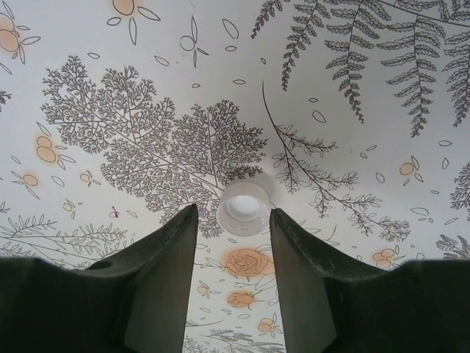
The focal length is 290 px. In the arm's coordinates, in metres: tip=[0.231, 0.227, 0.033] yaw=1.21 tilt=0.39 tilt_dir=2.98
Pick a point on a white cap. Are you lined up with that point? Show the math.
White cap: at (244, 208)
Where the gripper would land: (236, 193)
Error right in the picture ≈ 0.005 m
Error up in the picture ≈ -0.011 m
Picture right, in the arm's axes = (cos(yaw), sin(yaw)) = (cos(1.21), sin(1.21)) = (0.353, 0.936)
Picture up, in the arm's axes = (-sin(yaw), cos(yaw)) = (-0.936, 0.353)
Move = error right × picture right + error up × picture up = 0.005 × (0.353, 0.936) + (-0.011) × (-0.936, 0.353) = (0.012, 0.001) m
New position = tip + move = (0.231, 0.227) + (0.012, 0.001) = (0.243, 0.228) m
Distance to move = √(0.012² + 0.001²) = 0.012 m
Lined up (within 0.02 m)? 0.012 < 0.02, so yes
